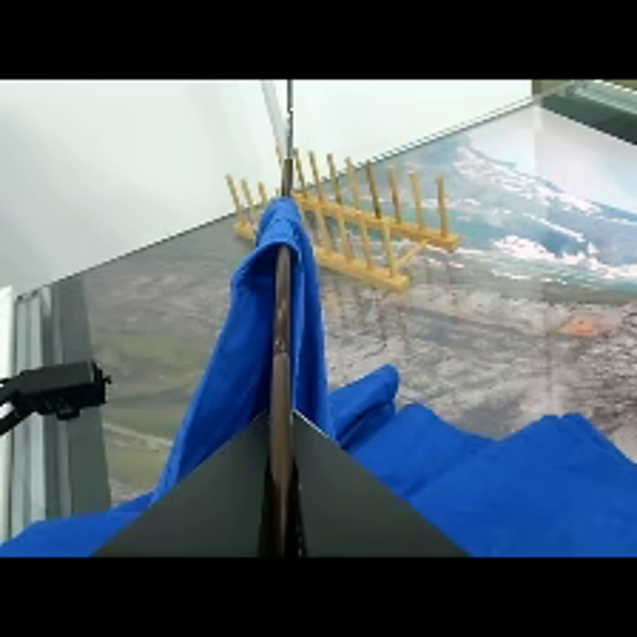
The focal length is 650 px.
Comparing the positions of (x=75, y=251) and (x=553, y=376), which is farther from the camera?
(x=75, y=251)

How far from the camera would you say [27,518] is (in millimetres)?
692

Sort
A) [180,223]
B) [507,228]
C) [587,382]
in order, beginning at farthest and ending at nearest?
[180,223] > [507,228] > [587,382]

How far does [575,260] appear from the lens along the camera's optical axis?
0.814 metres

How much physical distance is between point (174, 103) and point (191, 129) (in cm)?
5.3

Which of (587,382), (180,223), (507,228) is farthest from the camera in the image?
(180,223)

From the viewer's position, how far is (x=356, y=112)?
123.8 cm

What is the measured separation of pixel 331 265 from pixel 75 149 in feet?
1.733

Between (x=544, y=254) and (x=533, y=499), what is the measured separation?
1.348 ft

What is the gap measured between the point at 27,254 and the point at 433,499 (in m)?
0.960

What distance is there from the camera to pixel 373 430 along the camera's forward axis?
2.141 ft

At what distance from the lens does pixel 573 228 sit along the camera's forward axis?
869 mm

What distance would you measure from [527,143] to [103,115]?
723 mm

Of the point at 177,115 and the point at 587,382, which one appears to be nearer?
the point at 587,382

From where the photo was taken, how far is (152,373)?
848mm

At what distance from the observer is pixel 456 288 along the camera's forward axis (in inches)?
32.69

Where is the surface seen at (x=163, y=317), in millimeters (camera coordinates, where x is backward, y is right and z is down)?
(-953, -163, -52)

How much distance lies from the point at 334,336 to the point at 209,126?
579 millimetres

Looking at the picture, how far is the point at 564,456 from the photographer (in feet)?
1.844

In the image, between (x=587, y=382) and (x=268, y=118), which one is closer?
(x=587, y=382)

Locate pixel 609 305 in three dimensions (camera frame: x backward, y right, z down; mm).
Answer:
(-732, 374, -53)

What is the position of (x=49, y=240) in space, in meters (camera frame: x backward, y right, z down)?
(-1.223, -0.422, -0.211)

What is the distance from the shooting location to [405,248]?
3.057ft
